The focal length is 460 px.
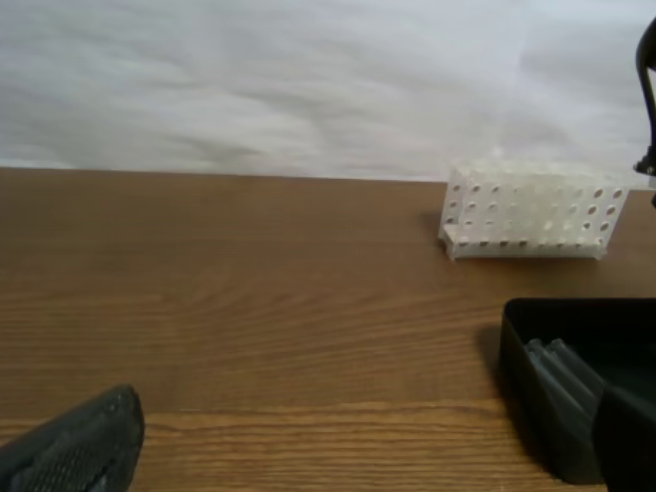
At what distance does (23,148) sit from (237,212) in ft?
0.971

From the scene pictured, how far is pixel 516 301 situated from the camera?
0.338 meters

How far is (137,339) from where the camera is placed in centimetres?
35.7

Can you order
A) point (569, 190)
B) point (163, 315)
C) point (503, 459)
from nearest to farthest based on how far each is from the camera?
point (503, 459), point (163, 315), point (569, 190)

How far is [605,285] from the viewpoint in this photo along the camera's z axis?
1.461ft

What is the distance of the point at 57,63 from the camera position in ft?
1.816

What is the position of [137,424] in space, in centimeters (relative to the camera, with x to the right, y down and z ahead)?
(-4.0, 3.8, 10.1)

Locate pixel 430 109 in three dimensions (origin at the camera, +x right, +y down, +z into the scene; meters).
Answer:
(0.135, -0.178, 0.594)

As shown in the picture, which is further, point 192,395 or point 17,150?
point 17,150

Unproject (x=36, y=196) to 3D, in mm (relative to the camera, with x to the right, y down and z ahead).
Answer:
(-326, -56, 545)

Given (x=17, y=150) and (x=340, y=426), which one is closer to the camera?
(x=340, y=426)

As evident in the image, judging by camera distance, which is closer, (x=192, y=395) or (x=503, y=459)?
(x=503, y=459)

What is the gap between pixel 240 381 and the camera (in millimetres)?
327

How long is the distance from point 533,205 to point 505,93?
206 millimetres

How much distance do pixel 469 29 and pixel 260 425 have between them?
0.497 meters

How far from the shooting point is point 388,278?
438 mm

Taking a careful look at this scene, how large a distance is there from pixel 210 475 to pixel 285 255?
23.4cm

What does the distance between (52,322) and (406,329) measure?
27.5 cm

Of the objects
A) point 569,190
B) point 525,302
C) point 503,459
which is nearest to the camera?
point 503,459

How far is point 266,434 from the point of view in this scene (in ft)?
0.953

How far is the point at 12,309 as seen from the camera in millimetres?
381

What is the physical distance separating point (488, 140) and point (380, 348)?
1.268 ft

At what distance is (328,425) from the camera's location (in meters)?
0.296
